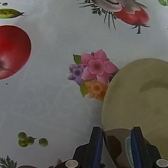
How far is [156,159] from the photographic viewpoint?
7.5 centimetres

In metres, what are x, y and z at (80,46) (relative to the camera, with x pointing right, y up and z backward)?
(-0.005, 0.040, -0.175)

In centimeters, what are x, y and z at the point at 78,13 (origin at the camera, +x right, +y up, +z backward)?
(-0.9, 9.0, -19.7)

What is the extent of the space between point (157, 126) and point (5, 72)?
0.158 m

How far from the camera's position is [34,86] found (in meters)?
0.146

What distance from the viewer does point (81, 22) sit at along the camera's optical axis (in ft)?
0.628

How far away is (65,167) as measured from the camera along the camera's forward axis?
76 mm

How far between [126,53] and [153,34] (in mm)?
68

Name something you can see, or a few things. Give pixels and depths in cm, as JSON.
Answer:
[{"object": "beige plate", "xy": [156, 109], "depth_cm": 15.6}]

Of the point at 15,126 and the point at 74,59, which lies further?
the point at 74,59

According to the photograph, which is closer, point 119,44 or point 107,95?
point 107,95

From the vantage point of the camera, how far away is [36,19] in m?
0.178

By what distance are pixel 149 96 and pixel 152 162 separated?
0.094 m

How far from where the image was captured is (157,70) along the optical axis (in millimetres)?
164

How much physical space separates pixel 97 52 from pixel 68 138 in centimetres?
9.5

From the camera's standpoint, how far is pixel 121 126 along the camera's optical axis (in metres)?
0.132

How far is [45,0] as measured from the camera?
19.5cm

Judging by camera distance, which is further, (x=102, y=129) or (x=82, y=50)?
(x=82, y=50)
